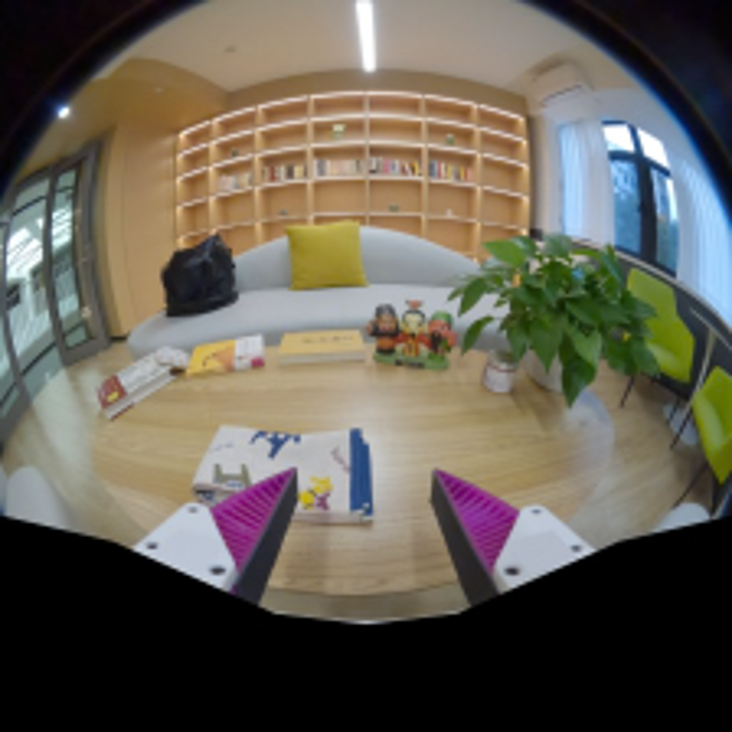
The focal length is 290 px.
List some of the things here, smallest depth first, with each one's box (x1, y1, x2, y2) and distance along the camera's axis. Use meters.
- white and blue book: [193, 425, 373, 523], 0.354 m
- green potted plant: [451, 235, 657, 405], 0.363 m
- small white jar: [484, 350, 516, 392], 0.536 m
- colorful cartoon figurine: [428, 310, 458, 369], 0.612 m
- colorful cartoon figurine: [366, 304, 399, 363], 0.637 m
- colorful cartoon figurine: [395, 301, 428, 366], 0.651 m
- yellow book: [186, 337, 265, 376], 0.655 m
- yellow book: [278, 330, 366, 366], 0.687 m
- black bag: [160, 235, 239, 317], 1.083 m
- yellow pillow: [284, 222, 366, 291], 1.427 m
- light gray sofa: [127, 225, 507, 359], 1.551 m
- wooden bookshelf: [176, 92, 529, 258], 2.406 m

